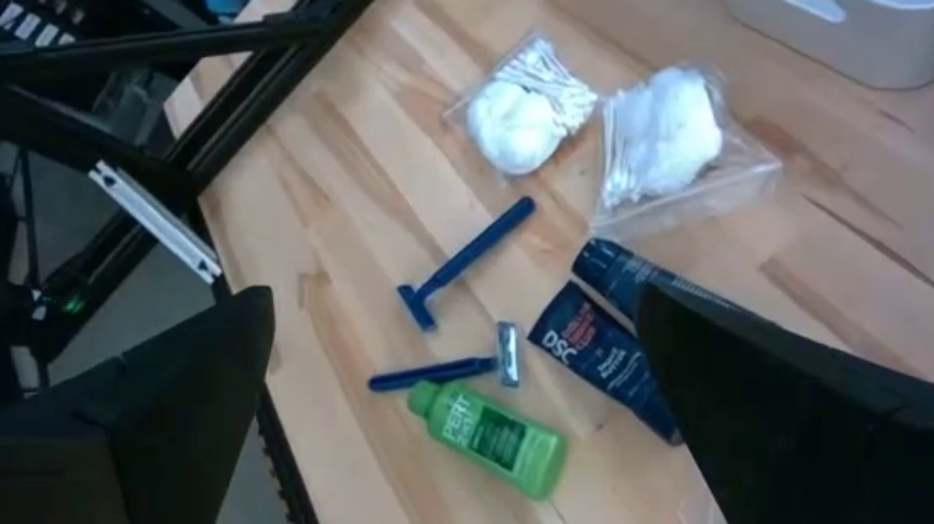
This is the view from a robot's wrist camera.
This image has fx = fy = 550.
> In image terms, is the needed movement of the small dark tube at 604,354 to the left or to the right to align it with the gripper?
left
> With the bright green mini bottle at 488,437 as the fixed target, is the small dark tube at 604,354 moved down or up in the image?
down
> Seen in this image, does the bright green mini bottle at 488,437 lie right or left of the gripper?
right
